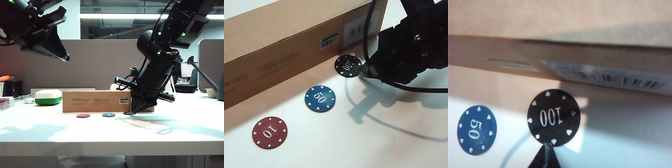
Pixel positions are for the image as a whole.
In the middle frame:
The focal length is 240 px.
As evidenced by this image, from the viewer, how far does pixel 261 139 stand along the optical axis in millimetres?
265

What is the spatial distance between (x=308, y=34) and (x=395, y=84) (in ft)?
0.401

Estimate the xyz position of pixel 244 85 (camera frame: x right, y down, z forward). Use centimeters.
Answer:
(-10.5, 0.2, 27.7)

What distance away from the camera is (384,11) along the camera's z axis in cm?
34.8

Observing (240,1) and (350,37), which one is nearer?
(350,37)

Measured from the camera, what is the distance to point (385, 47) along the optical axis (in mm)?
249

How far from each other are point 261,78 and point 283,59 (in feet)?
0.112

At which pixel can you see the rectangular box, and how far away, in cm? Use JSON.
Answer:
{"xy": [258, 42], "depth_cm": 26.2}

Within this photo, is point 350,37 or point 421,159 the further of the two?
point 350,37

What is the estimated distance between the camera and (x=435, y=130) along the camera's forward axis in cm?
28.8

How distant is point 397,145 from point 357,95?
0.077m

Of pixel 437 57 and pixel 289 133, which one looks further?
pixel 289 133

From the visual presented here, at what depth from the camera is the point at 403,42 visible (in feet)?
0.791

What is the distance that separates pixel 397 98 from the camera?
311 millimetres

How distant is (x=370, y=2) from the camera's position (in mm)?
317

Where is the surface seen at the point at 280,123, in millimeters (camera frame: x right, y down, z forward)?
(-64, 45, 278)

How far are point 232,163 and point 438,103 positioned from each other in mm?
250

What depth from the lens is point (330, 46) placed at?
1.073 feet
